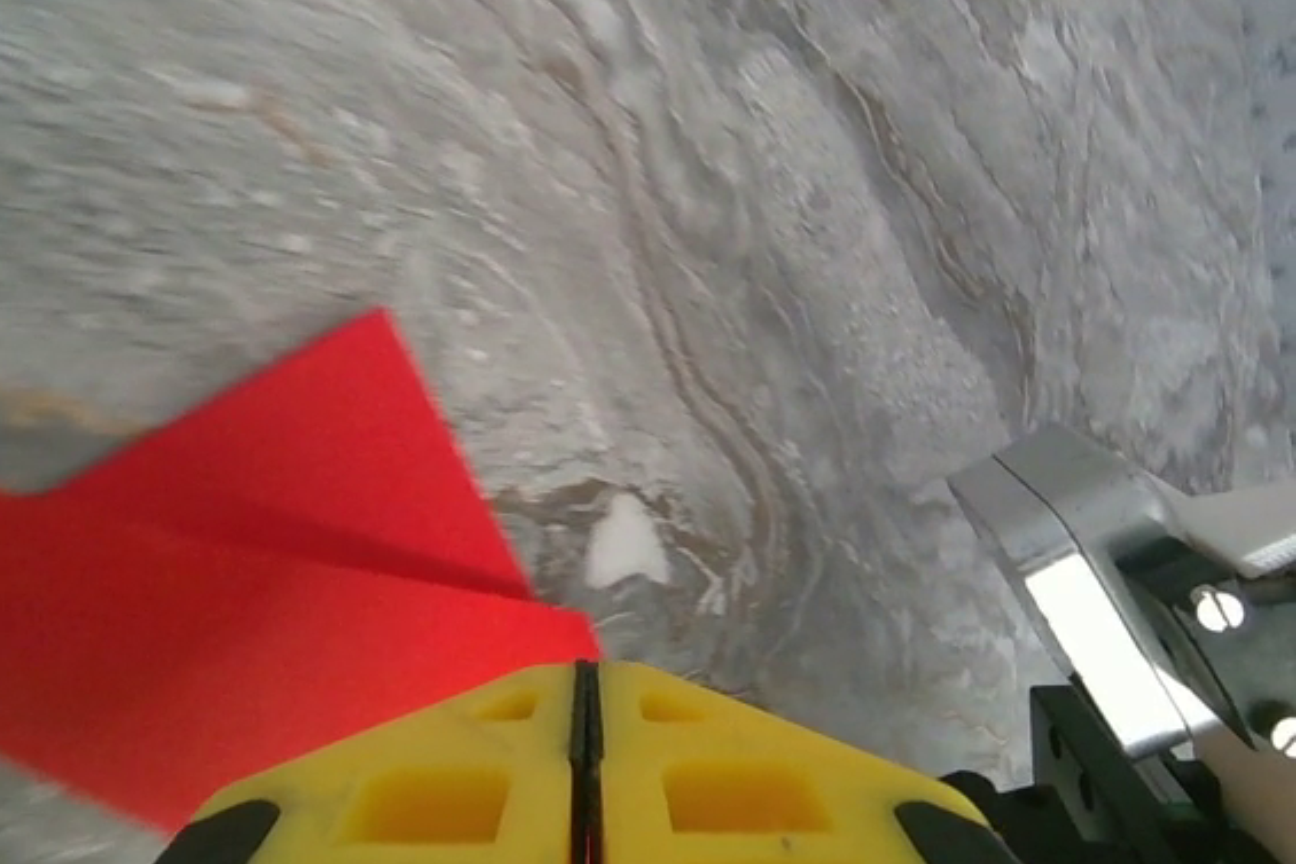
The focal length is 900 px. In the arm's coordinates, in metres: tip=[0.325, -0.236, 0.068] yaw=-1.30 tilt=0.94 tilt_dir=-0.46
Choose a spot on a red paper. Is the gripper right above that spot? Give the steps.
Red paper: at (221, 603)
Where the gripper would land: (344, 666)
Error right in the image ≈ -0.018 m
Error up in the image ≈ 0.009 m
Image right, in the arm's axes = (cos(yaw), sin(yaw)) = (cos(-1.30), sin(-1.30)) = (0.267, -0.964)
Image up, in the arm's axes = (-sin(yaw), cos(yaw)) = (0.964, 0.267)
Move = error right * image right + error up * image up = -0.018 * (0.267, -0.964) + 0.009 * (0.964, 0.267) = (0.004, 0.020) m
Goal = tip + move = (0.325, -0.236) + (0.004, 0.020) = (0.329, -0.216) m
Distance to move = sqrt(0.004^2 + 0.020^2) = 0.02040 m
Lined up (within 0.02 m)? 0.02040 >= 0.02, so no
